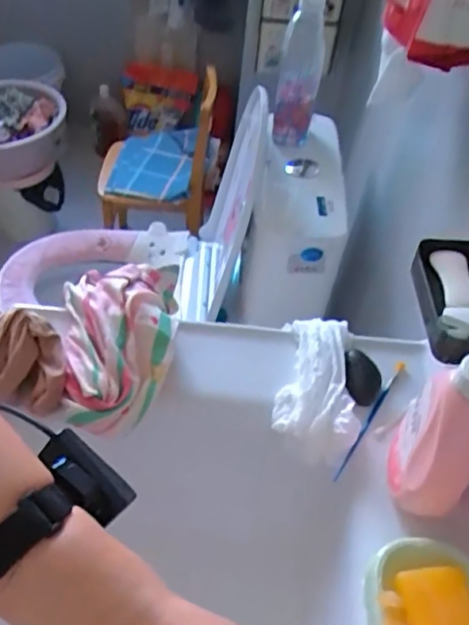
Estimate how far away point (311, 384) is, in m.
0.587
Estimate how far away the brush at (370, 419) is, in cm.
58.5
